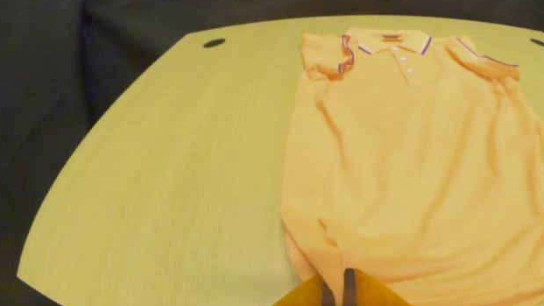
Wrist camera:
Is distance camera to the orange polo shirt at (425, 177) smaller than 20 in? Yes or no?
Yes
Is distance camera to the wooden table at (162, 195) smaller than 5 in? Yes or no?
No
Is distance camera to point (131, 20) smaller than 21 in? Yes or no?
No
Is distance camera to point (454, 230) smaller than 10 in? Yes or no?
Yes
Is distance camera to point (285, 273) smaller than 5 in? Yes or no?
No
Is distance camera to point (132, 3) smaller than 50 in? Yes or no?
Yes
